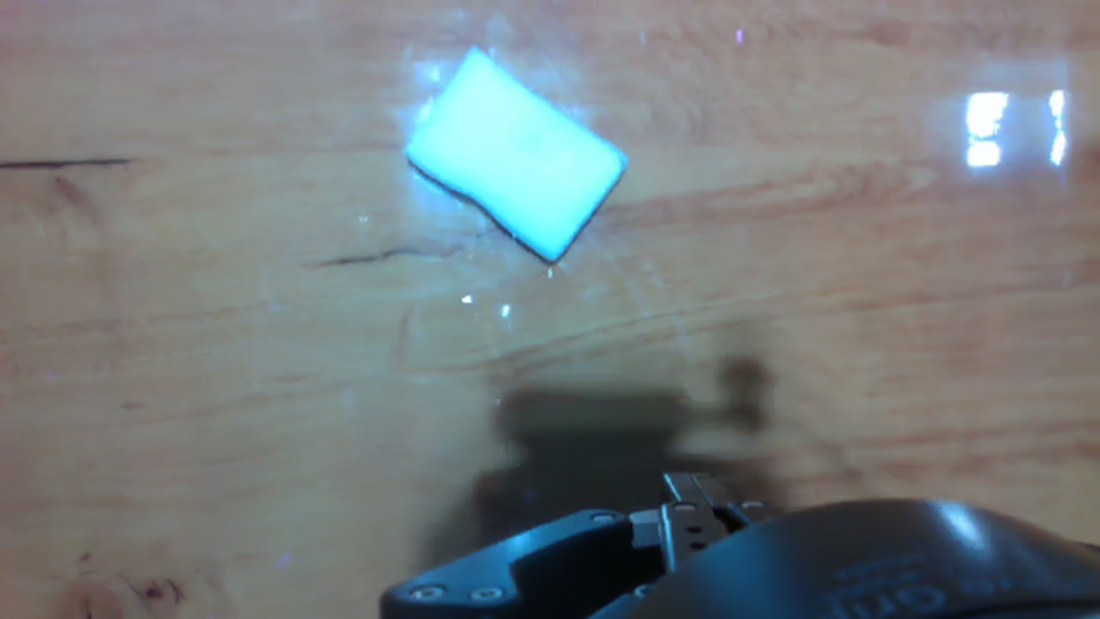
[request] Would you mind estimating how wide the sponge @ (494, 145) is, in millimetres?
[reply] 60 millimetres
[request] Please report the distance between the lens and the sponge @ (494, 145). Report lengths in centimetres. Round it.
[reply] 39 centimetres
